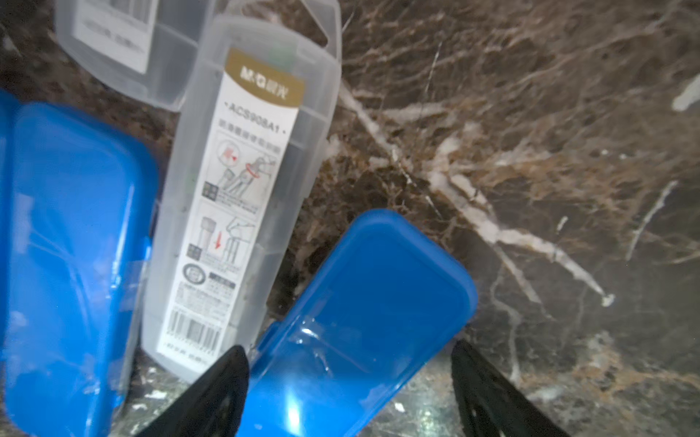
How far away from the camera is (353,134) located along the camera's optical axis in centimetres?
8.9

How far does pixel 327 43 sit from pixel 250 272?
79 mm

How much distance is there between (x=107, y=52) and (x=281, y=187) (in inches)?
2.59

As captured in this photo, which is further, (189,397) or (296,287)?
(296,287)

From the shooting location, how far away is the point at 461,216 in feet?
0.298

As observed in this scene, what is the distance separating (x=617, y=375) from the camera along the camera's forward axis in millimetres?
97

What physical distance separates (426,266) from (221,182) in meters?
0.070

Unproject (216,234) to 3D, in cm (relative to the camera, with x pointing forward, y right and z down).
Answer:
(8.4, -4.5, 0.5)

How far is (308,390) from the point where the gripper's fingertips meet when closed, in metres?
0.019

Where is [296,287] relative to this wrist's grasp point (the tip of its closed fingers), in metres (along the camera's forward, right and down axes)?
(0.012, -0.023, -0.022)

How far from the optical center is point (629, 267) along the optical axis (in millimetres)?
88

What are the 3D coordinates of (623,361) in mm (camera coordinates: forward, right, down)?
(96, 108, 53)

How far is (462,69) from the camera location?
0.080 meters

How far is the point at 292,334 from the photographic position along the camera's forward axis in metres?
0.087

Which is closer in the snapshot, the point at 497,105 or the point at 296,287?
the point at 497,105

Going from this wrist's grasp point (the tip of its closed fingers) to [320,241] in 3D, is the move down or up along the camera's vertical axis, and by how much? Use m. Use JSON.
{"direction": "up", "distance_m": 0.041}

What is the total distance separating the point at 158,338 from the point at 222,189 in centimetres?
6.8

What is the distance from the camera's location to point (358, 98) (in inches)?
3.40

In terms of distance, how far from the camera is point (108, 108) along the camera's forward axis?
10.0cm

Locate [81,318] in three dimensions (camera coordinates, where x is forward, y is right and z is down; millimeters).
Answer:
(104, -114, 40)

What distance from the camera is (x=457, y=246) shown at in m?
0.094

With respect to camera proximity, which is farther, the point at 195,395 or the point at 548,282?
the point at 548,282

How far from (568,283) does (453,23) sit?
9.6 cm

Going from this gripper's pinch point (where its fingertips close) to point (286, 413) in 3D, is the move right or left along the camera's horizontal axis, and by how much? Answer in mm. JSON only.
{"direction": "left", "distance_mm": 25}

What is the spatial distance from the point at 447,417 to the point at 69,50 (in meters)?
0.194
